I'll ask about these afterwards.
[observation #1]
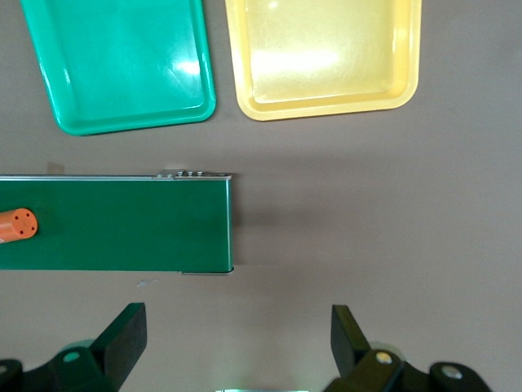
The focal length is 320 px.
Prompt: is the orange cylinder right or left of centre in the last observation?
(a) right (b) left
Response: (b) left

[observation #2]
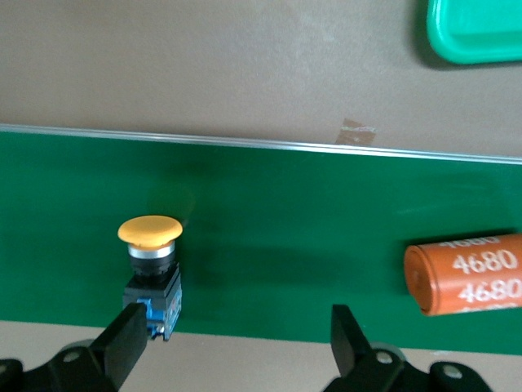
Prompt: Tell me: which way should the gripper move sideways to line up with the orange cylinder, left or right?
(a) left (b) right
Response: (b) right

